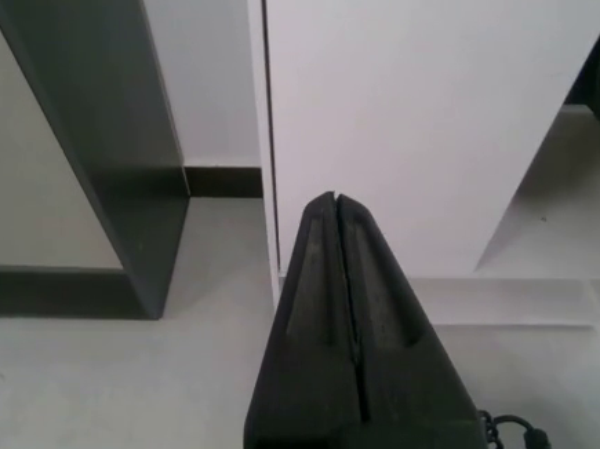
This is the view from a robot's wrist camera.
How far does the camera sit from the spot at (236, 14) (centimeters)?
Close to 50 centimeters.
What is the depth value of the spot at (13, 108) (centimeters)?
The spot at (13, 108) sits about 32 centimeters away.
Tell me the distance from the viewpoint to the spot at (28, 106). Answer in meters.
The spot at (28, 106) sits about 0.32 meters away.
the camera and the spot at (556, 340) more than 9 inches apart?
yes
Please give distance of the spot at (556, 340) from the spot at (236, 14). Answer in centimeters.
My estimate is 54 centimeters.
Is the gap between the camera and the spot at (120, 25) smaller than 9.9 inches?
no
